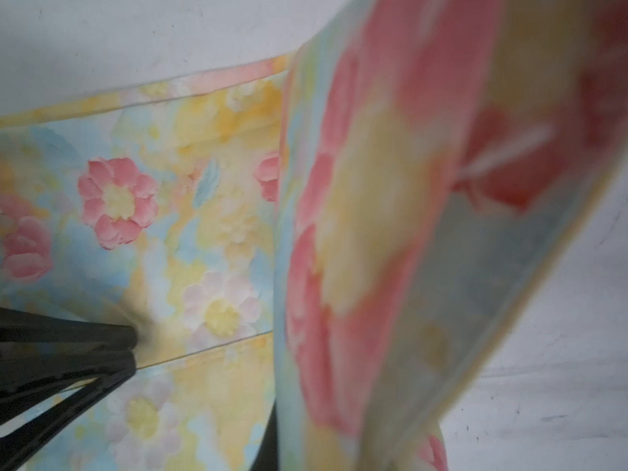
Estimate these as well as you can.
Operator: What's the z-distance of the point at (113, 454) from the camera?
Robot: approximately 6.6 in
Operator: If you stretched a string from the point at (616, 213) straight to the point at (108, 433), how long would it be?
Robot: approximately 13.9 in
Operator: Compute the depth of the point at (230, 38) in camera coordinates.
Robot: approximately 6.1 in
Operator: How much distance separates the camera from the point at (84, 81)?
Robot: approximately 6.1 in
